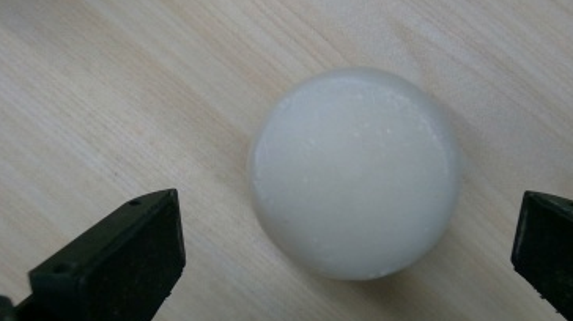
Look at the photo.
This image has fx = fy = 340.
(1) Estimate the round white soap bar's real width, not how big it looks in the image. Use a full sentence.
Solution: The width of the round white soap bar is 5.8 cm.
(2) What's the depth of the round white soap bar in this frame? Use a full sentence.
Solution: From the viewpoint of this photo, the round white soap bar is 9.3 cm away.
